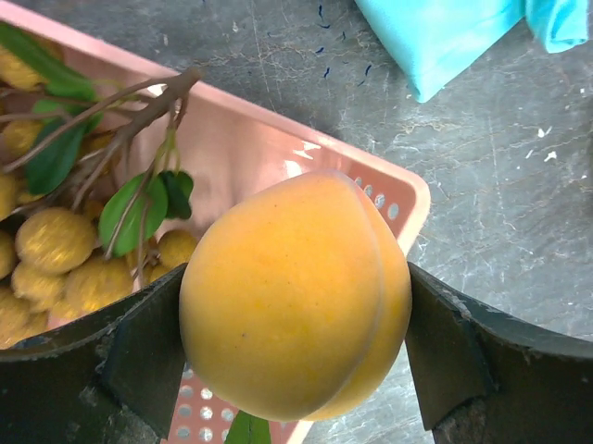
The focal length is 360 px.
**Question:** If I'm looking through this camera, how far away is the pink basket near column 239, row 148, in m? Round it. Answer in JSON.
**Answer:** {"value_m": 0.23}

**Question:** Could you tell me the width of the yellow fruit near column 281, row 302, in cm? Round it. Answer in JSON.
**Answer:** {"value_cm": 6}

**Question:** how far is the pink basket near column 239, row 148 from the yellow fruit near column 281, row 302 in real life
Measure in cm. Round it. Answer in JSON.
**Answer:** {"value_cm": 15}

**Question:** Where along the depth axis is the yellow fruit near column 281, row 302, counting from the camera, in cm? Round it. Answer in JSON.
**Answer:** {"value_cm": 10}

